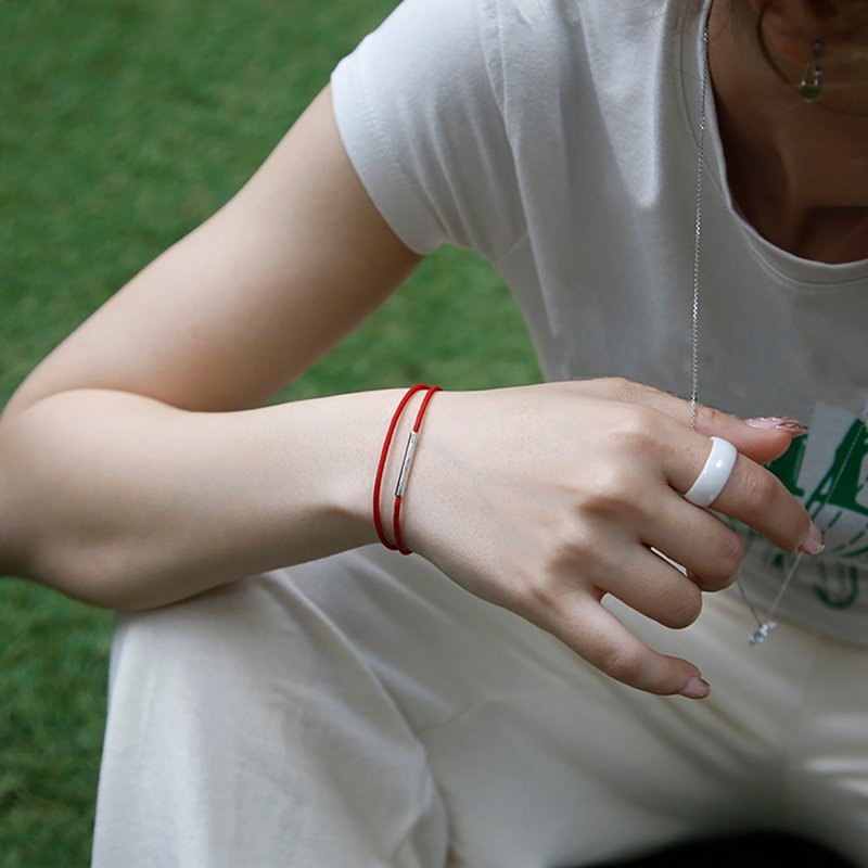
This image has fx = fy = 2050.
[INFO] est. distance the double red string bracelet at 404,468 to the white ceramic ring at 713,473: 4.4 inches
[INFO] the double red string bracelet at 404,468 distance from lens: 27.7 inches
[INFO] closer: point 545,207 or the dangling earring at 813,76: the dangling earring at 813,76
[INFO] depth at point 510,714: 32.9 inches
[INFO] the white ceramic ring at 713,473 observed depth: 25.7 inches
[INFO] spatial distance the dangling earring at 813,76 to point 639,174: 4.2 inches
[INFO] measured distance point 510,714 to point 378,98: 10.1 inches
